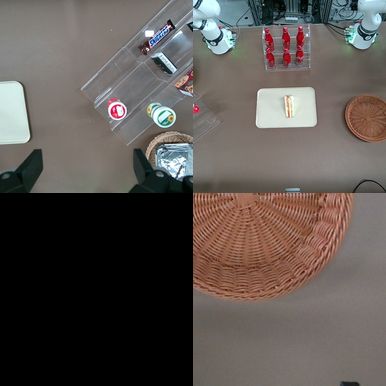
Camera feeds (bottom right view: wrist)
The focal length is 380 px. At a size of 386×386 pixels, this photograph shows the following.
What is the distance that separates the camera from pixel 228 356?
63.5 cm

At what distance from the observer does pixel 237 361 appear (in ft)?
2.10

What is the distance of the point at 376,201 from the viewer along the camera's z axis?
0.57 m

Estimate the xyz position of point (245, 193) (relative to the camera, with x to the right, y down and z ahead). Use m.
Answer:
(-0.065, -0.140, 0.549)

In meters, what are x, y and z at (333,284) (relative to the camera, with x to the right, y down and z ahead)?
(0.068, -0.009, 0.609)

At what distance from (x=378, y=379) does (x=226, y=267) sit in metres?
0.31

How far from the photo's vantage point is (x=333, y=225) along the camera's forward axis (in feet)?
1.75

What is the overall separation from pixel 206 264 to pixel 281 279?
11.5cm

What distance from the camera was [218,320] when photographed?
616mm

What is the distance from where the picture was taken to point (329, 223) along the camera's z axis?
541 mm

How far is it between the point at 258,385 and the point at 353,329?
0.600 ft

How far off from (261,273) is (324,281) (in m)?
0.10

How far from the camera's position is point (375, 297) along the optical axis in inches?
24.35

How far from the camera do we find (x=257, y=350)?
25.00 inches

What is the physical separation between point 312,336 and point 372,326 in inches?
3.85

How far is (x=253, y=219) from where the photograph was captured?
0.56m

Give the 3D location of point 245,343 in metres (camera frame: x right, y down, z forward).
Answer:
(-0.074, 0.086, 0.630)

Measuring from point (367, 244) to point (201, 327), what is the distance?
293 mm
